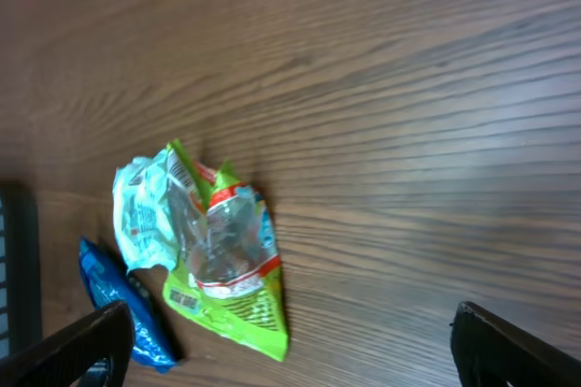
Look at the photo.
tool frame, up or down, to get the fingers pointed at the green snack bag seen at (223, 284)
Down.
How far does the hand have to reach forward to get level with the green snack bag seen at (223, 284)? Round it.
15 cm.
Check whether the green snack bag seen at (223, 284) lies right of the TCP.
No.
